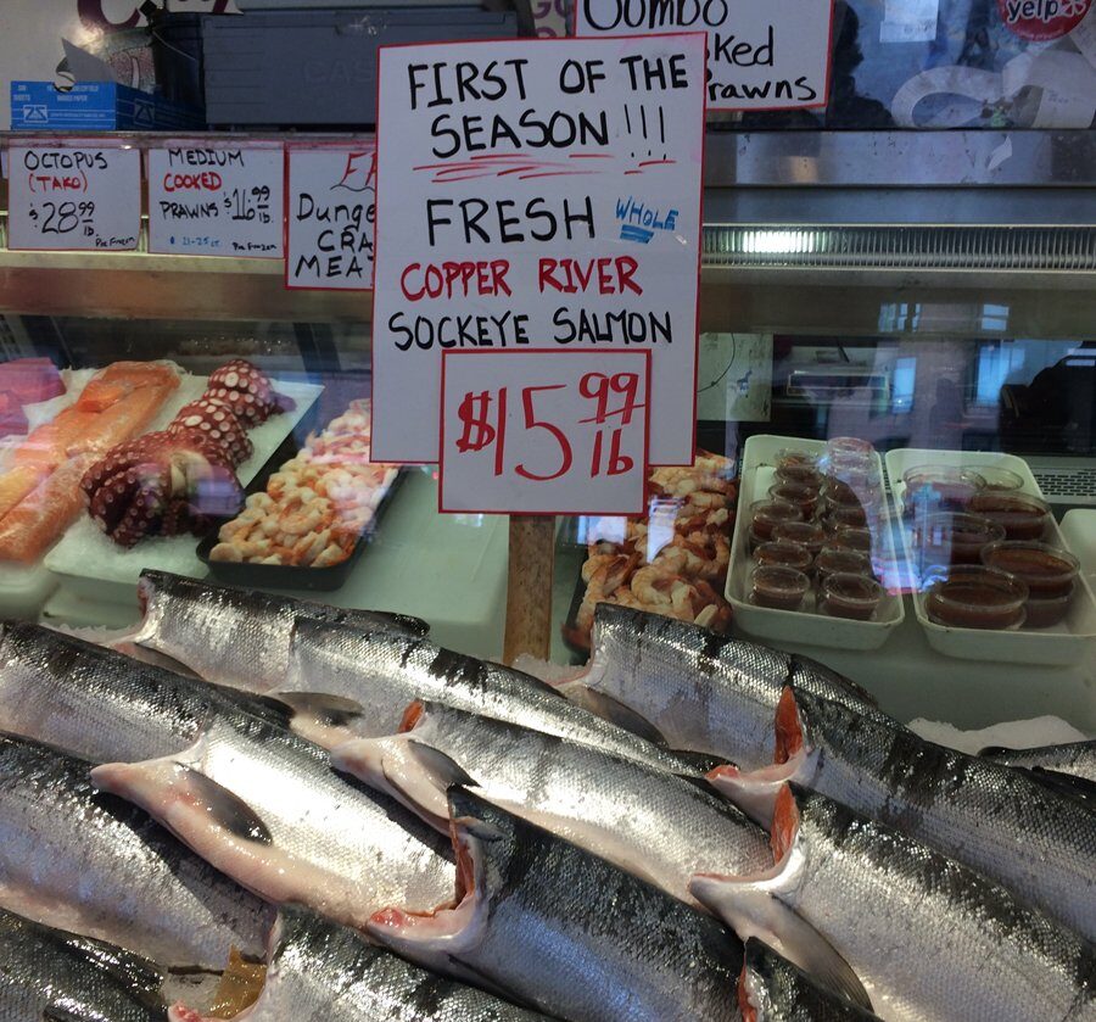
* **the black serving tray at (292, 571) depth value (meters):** 1.86
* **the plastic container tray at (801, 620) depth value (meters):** 1.73
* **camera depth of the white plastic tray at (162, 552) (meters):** 1.97
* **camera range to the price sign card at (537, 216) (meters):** 1.41
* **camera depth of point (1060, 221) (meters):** 1.44
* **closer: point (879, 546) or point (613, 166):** point (613, 166)
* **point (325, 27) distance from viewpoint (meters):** 1.58
